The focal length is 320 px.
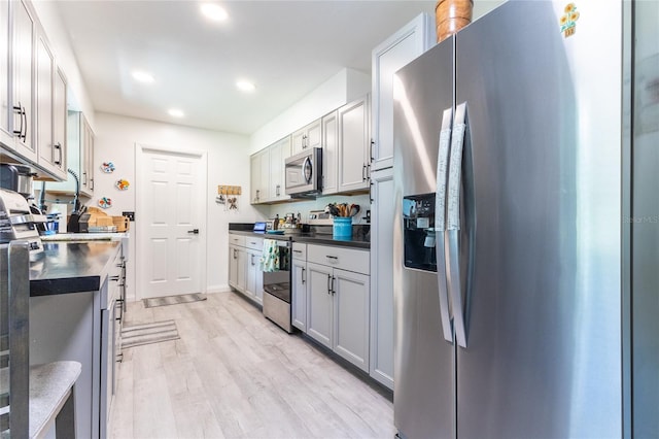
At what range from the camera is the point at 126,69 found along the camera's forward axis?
2.95 metres

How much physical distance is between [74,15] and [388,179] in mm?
2461

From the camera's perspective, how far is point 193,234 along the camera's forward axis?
470 centimetres

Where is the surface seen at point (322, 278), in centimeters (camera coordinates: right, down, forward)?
(-5, 48, 254)

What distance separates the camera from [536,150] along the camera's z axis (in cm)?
93

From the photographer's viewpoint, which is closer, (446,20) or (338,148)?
(446,20)

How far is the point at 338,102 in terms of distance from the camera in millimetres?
3041

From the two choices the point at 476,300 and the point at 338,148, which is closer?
the point at 476,300

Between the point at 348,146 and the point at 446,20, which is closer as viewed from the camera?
the point at 446,20

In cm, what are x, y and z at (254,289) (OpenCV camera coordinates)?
(-90, 84, 382)

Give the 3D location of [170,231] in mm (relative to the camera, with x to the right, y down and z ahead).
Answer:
(-2280, 170, 4535)

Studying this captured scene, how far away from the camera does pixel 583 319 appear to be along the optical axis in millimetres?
838

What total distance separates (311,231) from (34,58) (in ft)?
9.00

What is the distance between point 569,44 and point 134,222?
15.6 ft

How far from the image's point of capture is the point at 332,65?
2891 mm

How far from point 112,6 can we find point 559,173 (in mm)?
2738

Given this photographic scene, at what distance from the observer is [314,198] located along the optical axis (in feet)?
12.5

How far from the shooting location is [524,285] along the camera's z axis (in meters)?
0.96

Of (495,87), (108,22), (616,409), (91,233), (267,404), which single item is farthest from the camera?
(91,233)

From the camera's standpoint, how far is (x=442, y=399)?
1.26 meters

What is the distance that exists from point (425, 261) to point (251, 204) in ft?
13.4

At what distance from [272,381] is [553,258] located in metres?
1.87

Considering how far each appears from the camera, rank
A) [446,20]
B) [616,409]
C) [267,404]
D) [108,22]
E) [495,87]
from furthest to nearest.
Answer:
[108,22]
[267,404]
[446,20]
[495,87]
[616,409]
